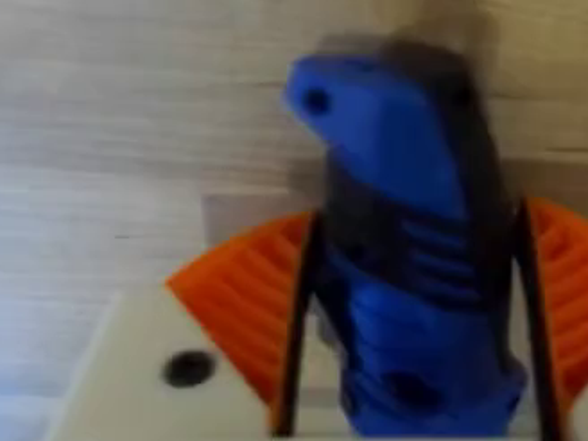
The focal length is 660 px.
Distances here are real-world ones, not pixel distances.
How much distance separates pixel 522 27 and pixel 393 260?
0.235ft

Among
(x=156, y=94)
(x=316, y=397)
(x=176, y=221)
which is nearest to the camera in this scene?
(x=156, y=94)

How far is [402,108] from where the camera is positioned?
16.2 cm

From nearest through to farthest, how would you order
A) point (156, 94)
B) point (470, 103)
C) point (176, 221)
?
point (470, 103) < point (156, 94) < point (176, 221)

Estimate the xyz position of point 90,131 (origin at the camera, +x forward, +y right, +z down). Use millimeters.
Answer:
(195, -56, -25)

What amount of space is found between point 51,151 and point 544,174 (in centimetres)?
14.3

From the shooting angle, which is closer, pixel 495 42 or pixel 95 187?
pixel 495 42

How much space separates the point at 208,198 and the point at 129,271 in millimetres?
38

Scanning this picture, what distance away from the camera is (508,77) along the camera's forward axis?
174 mm

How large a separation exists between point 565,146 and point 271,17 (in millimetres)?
91

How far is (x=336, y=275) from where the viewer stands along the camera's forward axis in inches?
7.09

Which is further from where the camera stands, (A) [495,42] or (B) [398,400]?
(B) [398,400]

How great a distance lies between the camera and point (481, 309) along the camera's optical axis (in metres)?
0.17

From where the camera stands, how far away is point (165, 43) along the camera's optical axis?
0.591 ft

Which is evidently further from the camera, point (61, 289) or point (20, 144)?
point (61, 289)

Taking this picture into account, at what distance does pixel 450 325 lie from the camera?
176 millimetres

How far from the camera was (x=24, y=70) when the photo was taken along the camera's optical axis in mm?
188

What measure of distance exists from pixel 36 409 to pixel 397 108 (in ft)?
0.57

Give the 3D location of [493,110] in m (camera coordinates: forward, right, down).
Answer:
(0.180, 0.057, -0.031)

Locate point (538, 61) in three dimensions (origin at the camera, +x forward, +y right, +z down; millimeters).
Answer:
(171, 67, -44)

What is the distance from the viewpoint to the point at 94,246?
21.5 centimetres

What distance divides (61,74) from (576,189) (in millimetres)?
150

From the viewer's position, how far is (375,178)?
168 mm
